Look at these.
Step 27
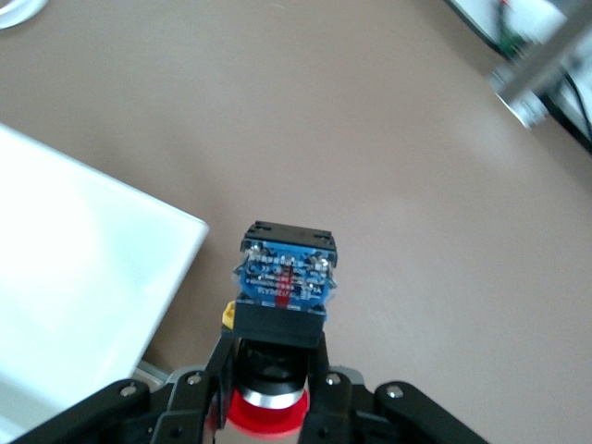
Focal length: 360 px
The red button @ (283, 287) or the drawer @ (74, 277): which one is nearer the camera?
the red button
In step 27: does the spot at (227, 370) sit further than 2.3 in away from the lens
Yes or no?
yes
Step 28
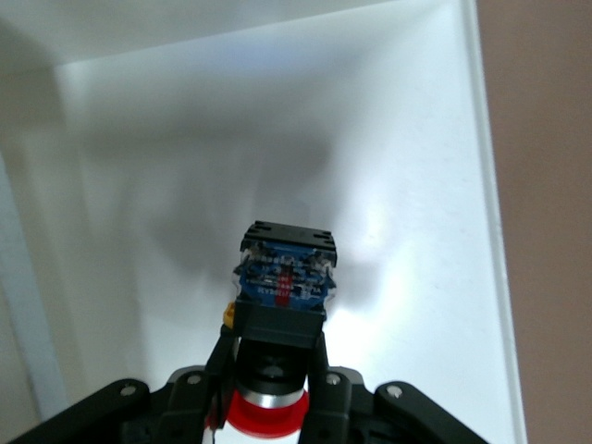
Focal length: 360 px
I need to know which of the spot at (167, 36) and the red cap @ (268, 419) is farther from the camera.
the spot at (167, 36)
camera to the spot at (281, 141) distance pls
8.9 in
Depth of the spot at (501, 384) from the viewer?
9.4 in
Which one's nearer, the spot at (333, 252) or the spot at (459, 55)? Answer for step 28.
the spot at (333, 252)
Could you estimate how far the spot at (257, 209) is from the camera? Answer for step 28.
9.1 in
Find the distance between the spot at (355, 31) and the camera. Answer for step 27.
19.9 in
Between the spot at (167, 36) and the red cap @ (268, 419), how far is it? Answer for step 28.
8.6 in
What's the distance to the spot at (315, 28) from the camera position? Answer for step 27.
20.1 in
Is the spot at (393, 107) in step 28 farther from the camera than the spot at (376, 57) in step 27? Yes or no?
no
